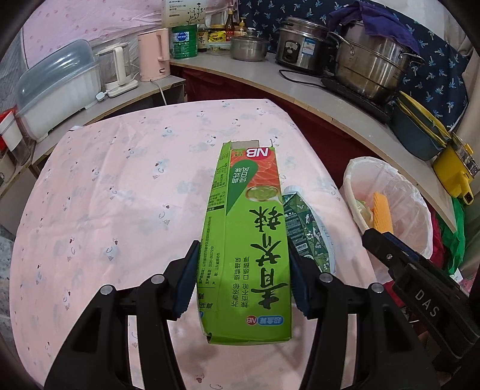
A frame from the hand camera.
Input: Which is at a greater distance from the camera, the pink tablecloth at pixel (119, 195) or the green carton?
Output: pink tablecloth
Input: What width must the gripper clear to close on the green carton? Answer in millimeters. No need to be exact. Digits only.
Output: 53
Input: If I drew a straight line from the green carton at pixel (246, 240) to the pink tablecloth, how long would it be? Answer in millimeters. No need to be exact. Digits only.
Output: 236
